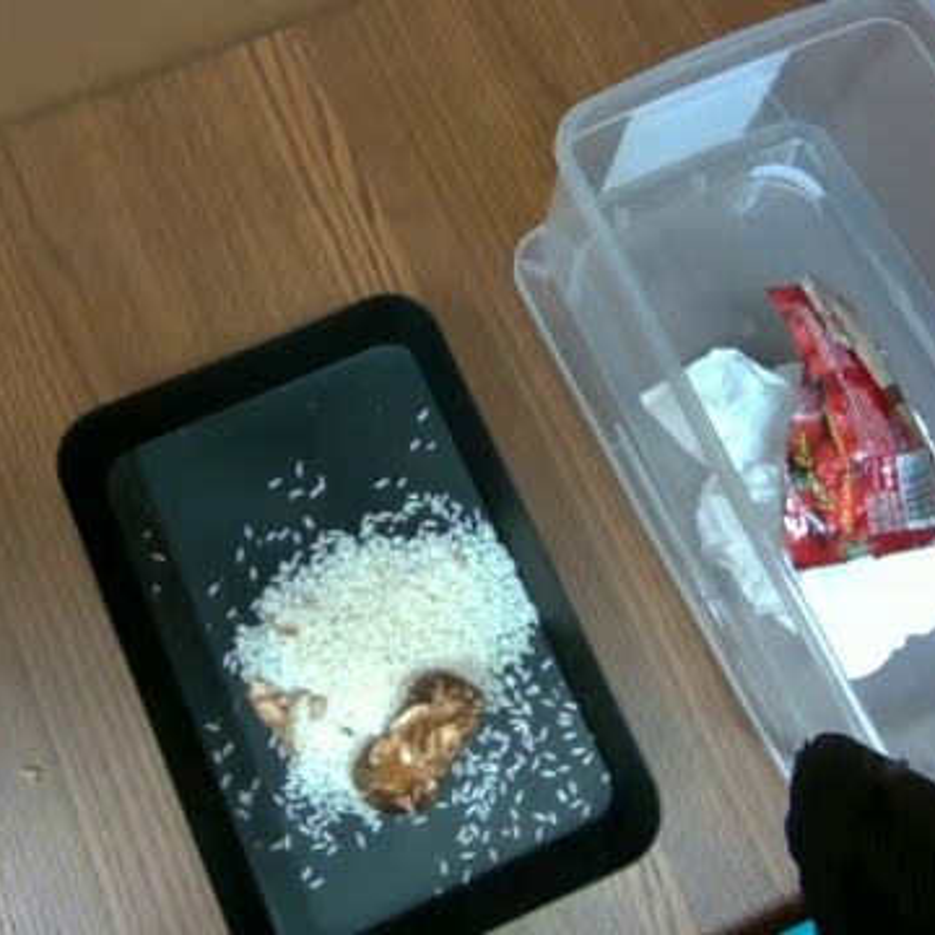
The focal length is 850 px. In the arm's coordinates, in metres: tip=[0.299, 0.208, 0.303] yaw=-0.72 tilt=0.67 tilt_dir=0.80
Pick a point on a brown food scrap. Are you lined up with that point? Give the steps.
Brown food scrap: pixel (403, 764)
Going straight down, the gripper lands at: (359, 683)
Offset right in the image ≈ 0.020 m
Offset up in the image ≈ -0.035 m
Image right, in the arm's axes = (cos(yaw), sin(yaw)) = (cos(-0.72), sin(-0.72)) = (0.752, -0.659)
Image up, in the arm's axes = (-sin(yaw), cos(yaw)) = (0.659, 0.752)
Move = offset right × image right + offset up × image up = 0.020 × (0.752, -0.659) + (-0.035) × (0.659, 0.752) = (-0.008, -0.040) m
Goal = tip + move = (0.299, 0.208) + (-0.008, -0.040) = (0.291, 0.168) m
Distance to move = √((-0.008)² + (-0.040)²) = 0.041 m
Lined up (within 0.02 m)? 0.041 ≥ 0.02, so no
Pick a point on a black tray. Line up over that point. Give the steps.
Black tray: pixel (341, 398)
Going straight down, the gripper lands at: (359, 683)
Offset right in the image ≈ -0.012 m
Offset up in the image ≈ 0.138 m
Image right, in the arm's axes = (cos(yaw), sin(yaw)) = (cos(-0.72), sin(-0.72)) = (0.752, -0.659)
Image up, in the arm's axes = (-sin(yaw), cos(yaw)) = (0.659, 0.752)
Move = offset right × image right + offset up × image up = -0.012 × (0.752, -0.659) + 0.138 × (0.659, 0.752) = (0.082, 0.112) m
Goal = tip + move = (0.299, 0.208) + (0.082, 0.112) = (0.381, 0.320) m
Distance to move = √(0.082² + 0.112²) = 0.139 m
Lined up already (within 0.02 m)? 0.139 ≥ 0.02, so no
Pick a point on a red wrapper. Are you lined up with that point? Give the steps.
Red wrapper: pixel (866, 497)
Going straight down, the gripper lands at: (359, 683)
Offset right in the image ≈ 0.214 m
Offset up in the image ≈ 0.082 m
Image right, in the arm's axes = (cos(yaw), sin(yaw)) = (cos(-0.72), sin(-0.72)) = (0.752, -0.659)
Image up, in the arm's axes = (-sin(yaw), cos(yaw)) = (0.659, 0.752)
Move = offset right × image right + offset up × image up = 0.214 × (0.752, -0.659) + 0.082 × (0.659, 0.752) = (0.215, -0.079) m
Goal = tip + move = (0.299, 0.208) + (0.215, -0.079) = (0.514, 0.129) m
Distance to move = √(0.215² + (-0.079)²) = 0.229 m
Lined up (within 0.02 m)? 0.229 ≥ 0.02, so no
